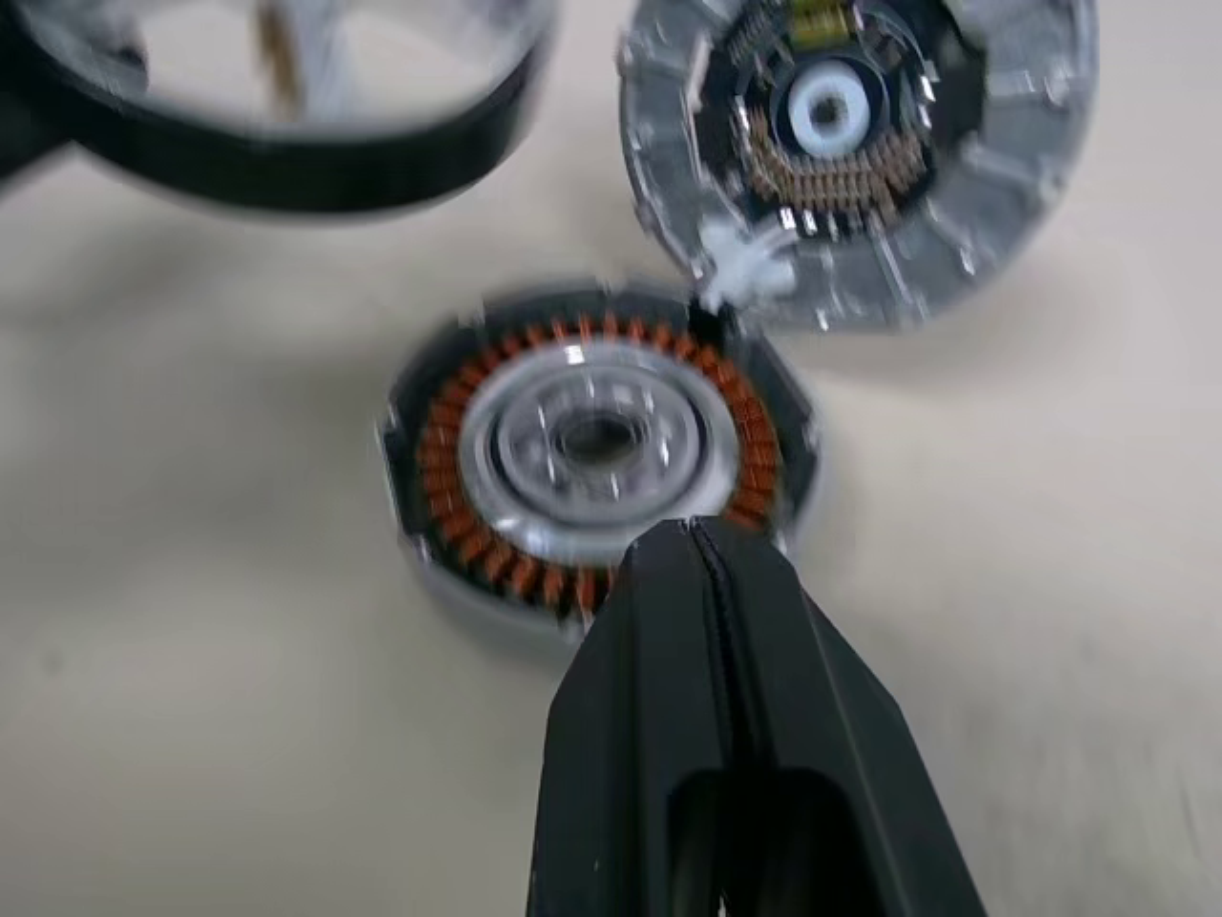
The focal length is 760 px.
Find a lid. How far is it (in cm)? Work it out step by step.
Location: (846, 161)
Edge pixels: (627, 165), (1072, 165)
Size in pixels = 1072 − 627 = 445 px
True size ≈ 9.2 cm
Distance from the camera = focal length × true size / size in pixels = 760 × 9.2 / 445 = 15.7 cm
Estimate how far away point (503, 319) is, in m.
0.186
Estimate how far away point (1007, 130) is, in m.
0.142
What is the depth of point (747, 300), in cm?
17.8
